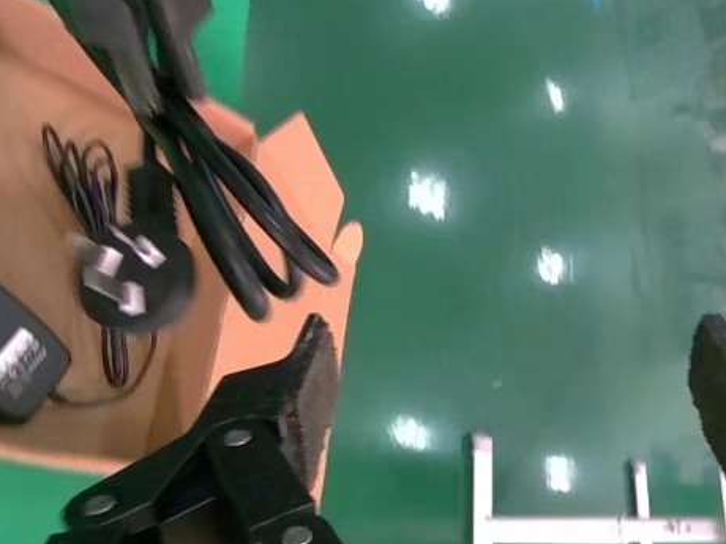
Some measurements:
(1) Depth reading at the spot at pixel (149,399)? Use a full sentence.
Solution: Along the camera's viewing axis, the spot at pixel (149,399) is 46.4 centimetres out.
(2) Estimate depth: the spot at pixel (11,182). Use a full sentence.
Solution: The estimated depth of the spot at pixel (11,182) from the camera is 44.0 centimetres.
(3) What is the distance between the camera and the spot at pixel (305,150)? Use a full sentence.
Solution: The distance from the camera to the spot at pixel (305,150) is 62.4 centimetres.
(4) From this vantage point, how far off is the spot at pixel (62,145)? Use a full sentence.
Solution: The depth of the spot at pixel (62,145) is 46.7 centimetres.
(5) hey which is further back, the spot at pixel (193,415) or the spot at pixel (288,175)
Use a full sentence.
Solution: Out of the spot at pixel (193,415) and the spot at pixel (288,175), the one further from the camera is the spot at pixel (288,175).
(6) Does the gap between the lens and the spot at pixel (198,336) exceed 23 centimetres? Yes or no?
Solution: yes
